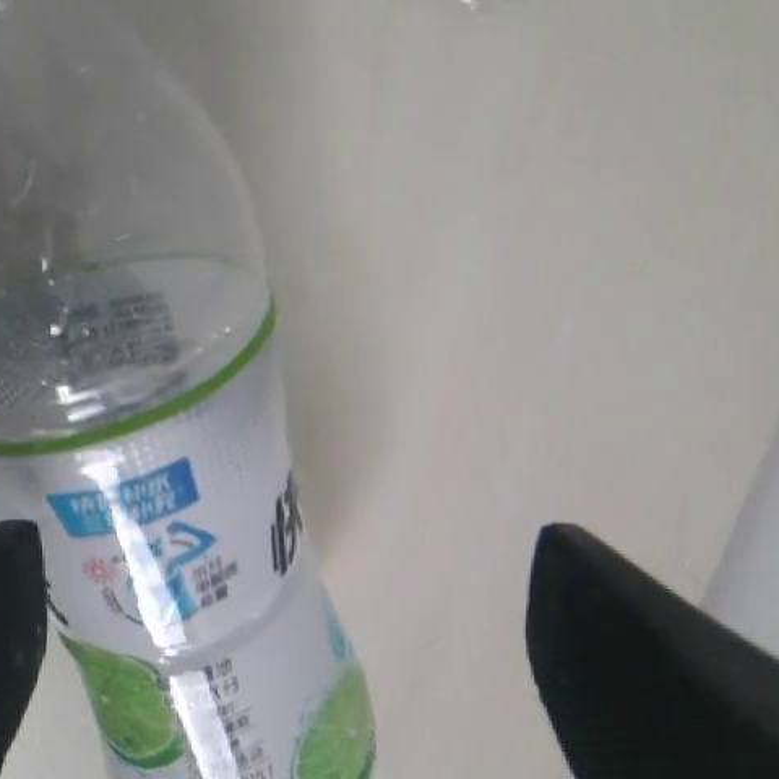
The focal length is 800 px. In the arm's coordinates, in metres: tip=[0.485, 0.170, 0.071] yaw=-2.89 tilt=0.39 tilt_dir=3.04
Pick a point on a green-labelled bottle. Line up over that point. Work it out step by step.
Green-labelled bottle: at (159, 487)
Where the gripper would land: (238, 479)
Offset right in the picture ≈ -0.014 m
Offset up in the picture ≈ 0.005 m
Picture right, in the arm's axes = (cos(yaw), sin(yaw)) = (cos(-2.89), sin(-2.89)) = (-0.969, -0.249)
Picture up, in the arm's axes = (-sin(yaw), cos(yaw)) = (0.249, -0.969)
Move = offset right × picture right + offset up × picture up = -0.014 × (-0.969, -0.249) + 0.005 × (0.249, -0.969) = (0.015, -0.001) m
New position = tip + move = (0.485, 0.170) + (0.015, -0.001) = (0.500, 0.169) m
Length of the move = √(0.015² + (-0.001)²) = 0.015 m
Lined up before moving (within 0.02 m)? 0.015 < 0.02, so yes
